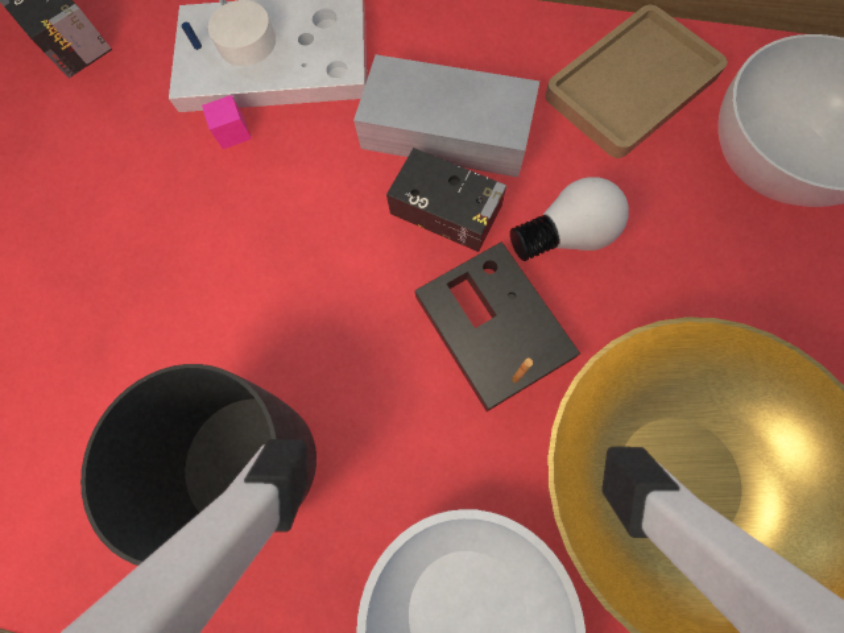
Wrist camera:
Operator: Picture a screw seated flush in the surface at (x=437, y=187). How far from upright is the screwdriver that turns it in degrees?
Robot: 0 deg
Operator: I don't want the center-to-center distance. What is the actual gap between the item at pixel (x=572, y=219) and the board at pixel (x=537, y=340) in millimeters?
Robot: 3 mm
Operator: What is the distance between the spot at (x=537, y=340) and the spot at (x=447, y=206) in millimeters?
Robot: 114 mm
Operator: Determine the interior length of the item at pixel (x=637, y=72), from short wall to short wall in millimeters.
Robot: 115 mm
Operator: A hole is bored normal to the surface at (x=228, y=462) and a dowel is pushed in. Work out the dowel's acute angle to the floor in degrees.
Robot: 90 deg
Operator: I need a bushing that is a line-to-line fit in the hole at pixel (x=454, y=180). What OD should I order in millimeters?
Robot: 8 mm
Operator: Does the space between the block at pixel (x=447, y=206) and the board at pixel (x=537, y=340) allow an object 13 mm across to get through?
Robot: no
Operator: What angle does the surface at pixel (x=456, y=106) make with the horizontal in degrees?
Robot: 0 deg
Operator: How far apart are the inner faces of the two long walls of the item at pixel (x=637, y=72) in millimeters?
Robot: 75 mm
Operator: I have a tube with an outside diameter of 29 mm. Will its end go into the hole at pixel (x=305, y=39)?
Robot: no
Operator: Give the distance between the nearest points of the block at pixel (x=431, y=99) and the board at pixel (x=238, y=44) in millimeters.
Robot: 8 mm
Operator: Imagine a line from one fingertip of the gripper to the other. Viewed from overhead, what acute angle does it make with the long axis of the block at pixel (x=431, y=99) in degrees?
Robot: 12 deg
